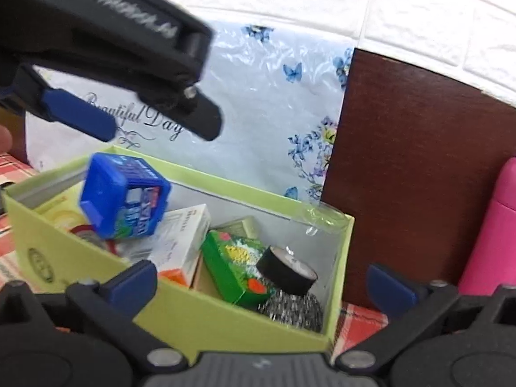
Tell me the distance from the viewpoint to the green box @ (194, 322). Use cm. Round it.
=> About 18 centimetres
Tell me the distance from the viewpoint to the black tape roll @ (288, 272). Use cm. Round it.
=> About 24 centimetres
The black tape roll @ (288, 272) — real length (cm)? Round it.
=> About 4 centimetres
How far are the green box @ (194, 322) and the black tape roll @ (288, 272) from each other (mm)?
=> About 84 millimetres
